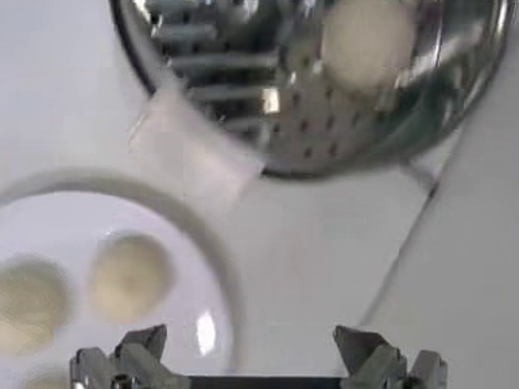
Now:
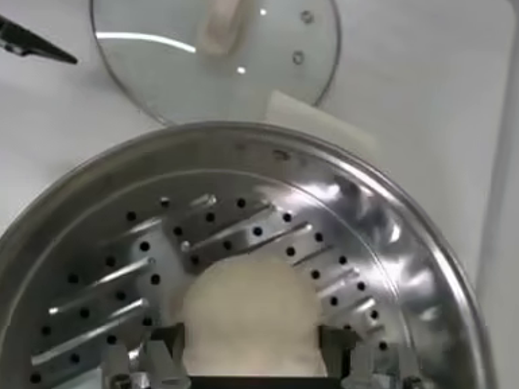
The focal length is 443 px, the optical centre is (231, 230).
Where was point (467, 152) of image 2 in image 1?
out of view
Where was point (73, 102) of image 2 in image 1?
out of view
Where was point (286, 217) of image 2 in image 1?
out of view
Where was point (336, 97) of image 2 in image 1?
out of view
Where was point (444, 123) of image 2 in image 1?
out of view
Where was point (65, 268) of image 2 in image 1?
out of view
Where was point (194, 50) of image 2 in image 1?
out of view
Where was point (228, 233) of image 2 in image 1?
out of view
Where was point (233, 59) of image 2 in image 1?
out of view
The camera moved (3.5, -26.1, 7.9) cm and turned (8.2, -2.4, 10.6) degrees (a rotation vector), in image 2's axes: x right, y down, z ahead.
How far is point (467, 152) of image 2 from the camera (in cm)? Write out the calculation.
In image 1: out of view, so can't triangulate
Estimated depth ≈ 53.1 cm
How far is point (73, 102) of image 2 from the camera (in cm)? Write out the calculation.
In image 1: out of view, so can't triangulate
Estimated depth ≈ 45.0 cm
